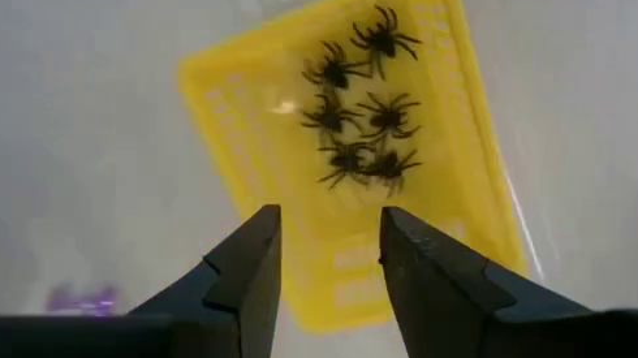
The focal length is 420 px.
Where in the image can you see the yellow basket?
[264,95]

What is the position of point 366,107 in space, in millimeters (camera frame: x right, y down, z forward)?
(24, -37, 220)

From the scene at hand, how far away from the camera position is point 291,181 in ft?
0.778

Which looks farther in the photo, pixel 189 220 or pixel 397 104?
pixel 189 220

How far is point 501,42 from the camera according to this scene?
207 millimetres

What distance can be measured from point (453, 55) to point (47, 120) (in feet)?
0.755

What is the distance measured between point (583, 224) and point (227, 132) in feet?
0.676

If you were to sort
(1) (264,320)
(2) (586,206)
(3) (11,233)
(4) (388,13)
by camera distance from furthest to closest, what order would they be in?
(3) (11,233) > (2) (586,206) > (4) (388,13) > (1) (264,320)

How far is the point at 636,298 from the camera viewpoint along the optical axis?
266 millimetres

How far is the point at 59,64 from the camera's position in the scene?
0.748 feet

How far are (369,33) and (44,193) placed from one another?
0.227 metres

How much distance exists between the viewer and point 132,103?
0.771 feet

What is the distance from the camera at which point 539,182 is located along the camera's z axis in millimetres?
238

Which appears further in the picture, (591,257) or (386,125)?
(591,257)

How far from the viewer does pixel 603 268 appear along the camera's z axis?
25.9 centimetres

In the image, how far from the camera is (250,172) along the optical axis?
0.660 feet

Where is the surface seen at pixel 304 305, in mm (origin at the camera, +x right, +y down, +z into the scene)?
(-8, 65, 222)

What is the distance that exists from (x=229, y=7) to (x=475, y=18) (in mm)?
121
